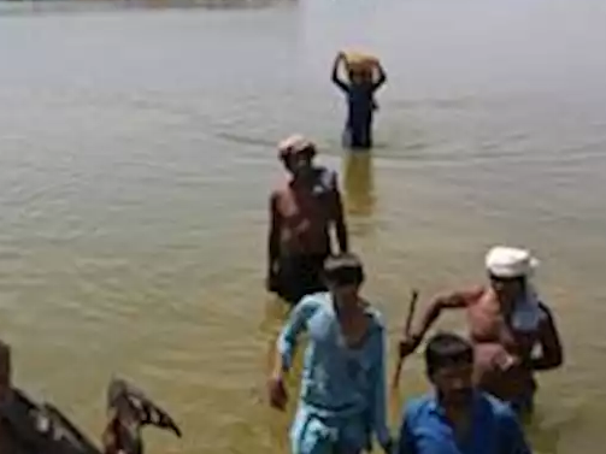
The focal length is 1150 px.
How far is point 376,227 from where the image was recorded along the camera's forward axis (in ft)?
43.4

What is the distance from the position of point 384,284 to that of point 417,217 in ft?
10.3

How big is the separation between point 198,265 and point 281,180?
17.7 ft

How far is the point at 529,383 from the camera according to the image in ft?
21.2

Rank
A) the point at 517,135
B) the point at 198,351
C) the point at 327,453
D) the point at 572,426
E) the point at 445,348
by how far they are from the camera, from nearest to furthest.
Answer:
the point at 445,348, the point at 327,453, the point at 572,426, the point at 198,351, the point at 517,135

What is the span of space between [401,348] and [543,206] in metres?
8.48

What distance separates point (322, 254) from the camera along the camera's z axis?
8.34 m

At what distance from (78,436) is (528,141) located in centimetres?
1741

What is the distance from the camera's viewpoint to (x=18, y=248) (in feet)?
38.6

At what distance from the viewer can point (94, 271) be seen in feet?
35.8

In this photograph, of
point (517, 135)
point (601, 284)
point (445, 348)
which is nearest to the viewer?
point (445, 348)

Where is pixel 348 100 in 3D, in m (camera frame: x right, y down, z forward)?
(0.72, -1.99, 18.22)

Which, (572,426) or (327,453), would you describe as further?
(572,426)

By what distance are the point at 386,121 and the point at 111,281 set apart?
12986 mm

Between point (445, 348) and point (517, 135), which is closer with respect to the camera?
point (445, 348)

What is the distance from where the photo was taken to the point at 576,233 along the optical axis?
12956 millimetres

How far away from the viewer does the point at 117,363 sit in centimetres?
844

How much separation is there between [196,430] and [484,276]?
15.2ft

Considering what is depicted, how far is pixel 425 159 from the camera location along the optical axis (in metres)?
18.2

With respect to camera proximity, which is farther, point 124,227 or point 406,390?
point 124,227

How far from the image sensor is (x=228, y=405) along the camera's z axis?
7.60 metres

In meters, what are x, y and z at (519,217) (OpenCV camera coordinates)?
(2.59, -0.11, 13.81)

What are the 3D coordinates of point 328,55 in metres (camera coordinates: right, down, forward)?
(0.85, -5.82, 39.51)
